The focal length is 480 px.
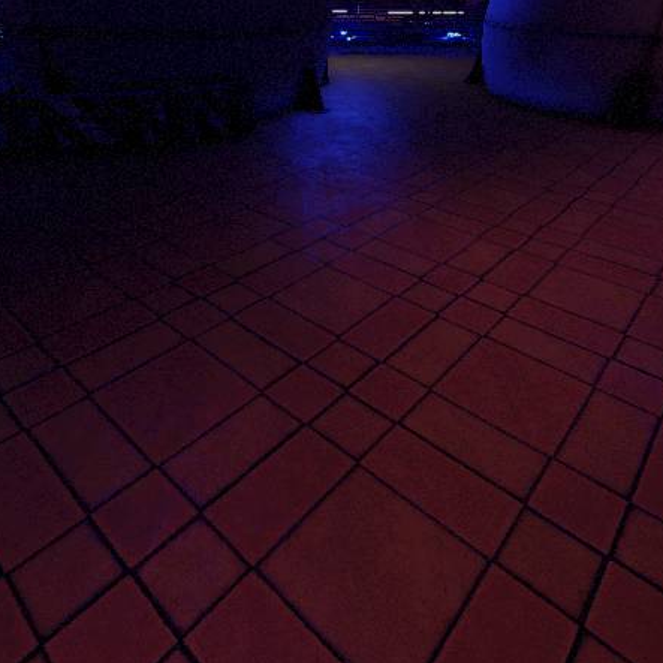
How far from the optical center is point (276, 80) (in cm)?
958

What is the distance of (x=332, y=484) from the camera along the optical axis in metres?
2.99

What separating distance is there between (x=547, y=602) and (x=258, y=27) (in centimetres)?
970

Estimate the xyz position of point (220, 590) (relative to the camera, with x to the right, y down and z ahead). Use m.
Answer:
(-0.56, 1.27, 2.48)

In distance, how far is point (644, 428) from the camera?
11.5ft

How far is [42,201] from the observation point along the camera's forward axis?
20.0 feet

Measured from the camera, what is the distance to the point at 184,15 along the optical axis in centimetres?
793

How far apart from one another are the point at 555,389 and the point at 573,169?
18.6 feet

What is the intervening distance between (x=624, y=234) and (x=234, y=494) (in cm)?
560

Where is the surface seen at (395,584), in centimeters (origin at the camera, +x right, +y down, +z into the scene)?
(31, 125, 257)

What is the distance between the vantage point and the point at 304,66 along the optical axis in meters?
10.0

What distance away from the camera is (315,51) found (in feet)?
33.3

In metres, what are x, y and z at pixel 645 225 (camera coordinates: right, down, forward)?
(3.96, -1.38, 6.23)

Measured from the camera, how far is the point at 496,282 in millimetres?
4955

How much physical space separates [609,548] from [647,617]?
331mm

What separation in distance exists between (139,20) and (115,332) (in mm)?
6906

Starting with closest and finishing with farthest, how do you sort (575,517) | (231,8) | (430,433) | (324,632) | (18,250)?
(324,632) < (575,517) < (430,433) < (18,250) < (231,8)

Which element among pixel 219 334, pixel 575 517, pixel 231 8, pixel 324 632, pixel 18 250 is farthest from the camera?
pixel 231 8

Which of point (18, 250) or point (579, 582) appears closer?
point (579, 582)

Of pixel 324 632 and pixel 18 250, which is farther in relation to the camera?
pixel 18 250

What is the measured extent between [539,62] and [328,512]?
1177cm

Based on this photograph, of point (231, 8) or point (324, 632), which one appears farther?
point (231, 8)

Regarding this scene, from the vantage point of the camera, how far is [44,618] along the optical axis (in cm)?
232
